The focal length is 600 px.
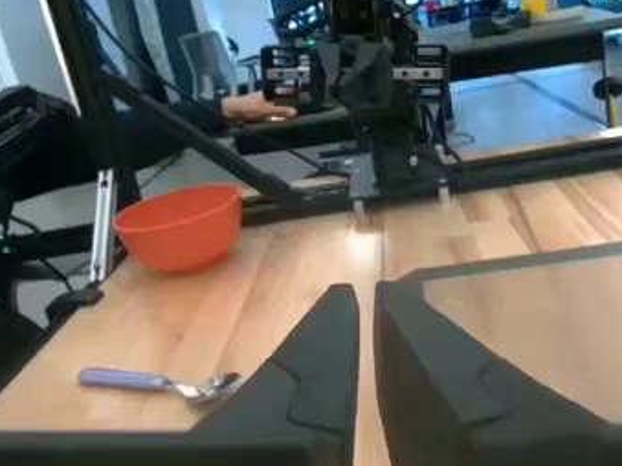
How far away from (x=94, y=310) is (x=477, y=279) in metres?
0.393

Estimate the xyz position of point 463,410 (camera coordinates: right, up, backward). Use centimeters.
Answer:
(1.6, -1.8, -6.3)

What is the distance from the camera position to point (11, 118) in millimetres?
907

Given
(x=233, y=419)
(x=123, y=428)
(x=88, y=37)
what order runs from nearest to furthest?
(x=233, y=419), (x=123, y=428), (x=88, y=37)

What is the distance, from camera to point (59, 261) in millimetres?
854

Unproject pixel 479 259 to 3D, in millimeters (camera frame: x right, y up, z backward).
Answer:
(160, -25, -569)

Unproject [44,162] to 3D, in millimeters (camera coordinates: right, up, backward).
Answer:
(-427, 114, -949)

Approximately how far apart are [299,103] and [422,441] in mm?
543

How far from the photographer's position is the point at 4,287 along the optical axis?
2.673ft

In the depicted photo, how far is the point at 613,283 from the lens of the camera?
479mm

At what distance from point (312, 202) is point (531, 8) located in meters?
0.604

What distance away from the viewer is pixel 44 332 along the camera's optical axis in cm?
60.9

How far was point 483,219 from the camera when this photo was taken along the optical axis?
2.159 ft

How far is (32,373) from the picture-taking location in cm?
53.5

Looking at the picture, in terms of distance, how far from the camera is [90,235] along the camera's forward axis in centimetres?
84.6

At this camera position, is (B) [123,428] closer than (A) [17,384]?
Yes

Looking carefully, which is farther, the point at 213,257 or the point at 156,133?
the point at 156,133

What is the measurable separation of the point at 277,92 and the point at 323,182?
12.95 inches

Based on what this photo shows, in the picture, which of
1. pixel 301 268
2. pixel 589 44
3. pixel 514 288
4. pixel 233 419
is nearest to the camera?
pixel 233 419

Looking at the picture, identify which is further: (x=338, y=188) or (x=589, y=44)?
(x=589, y=44)

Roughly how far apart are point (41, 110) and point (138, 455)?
1026 mm

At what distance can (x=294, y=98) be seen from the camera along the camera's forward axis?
0.593 metres

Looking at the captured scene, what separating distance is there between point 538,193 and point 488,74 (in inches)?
15.54
